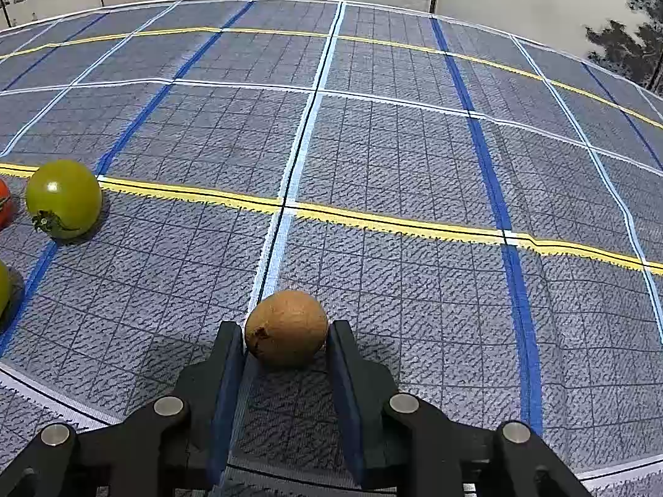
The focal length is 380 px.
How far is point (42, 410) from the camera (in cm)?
10.9
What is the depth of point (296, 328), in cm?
10.9
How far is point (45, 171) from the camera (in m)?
0.142
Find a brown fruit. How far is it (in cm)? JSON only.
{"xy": [289, 325], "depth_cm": 10.9}
